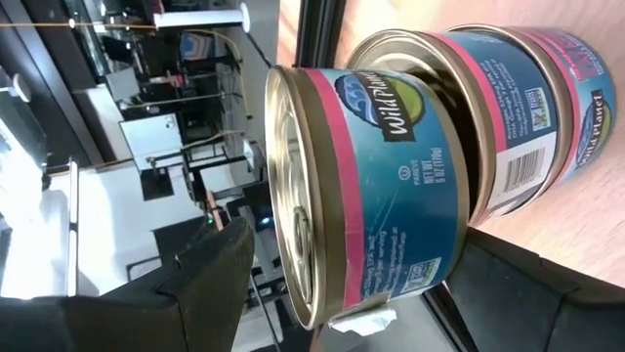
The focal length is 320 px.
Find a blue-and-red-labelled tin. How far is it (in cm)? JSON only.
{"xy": [369, 179], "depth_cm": 7.8}
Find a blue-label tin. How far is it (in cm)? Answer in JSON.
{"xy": [397, 151], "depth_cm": 8.1}
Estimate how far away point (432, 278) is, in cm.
9.2
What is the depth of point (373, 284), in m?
0.085
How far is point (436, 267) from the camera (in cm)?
8.9
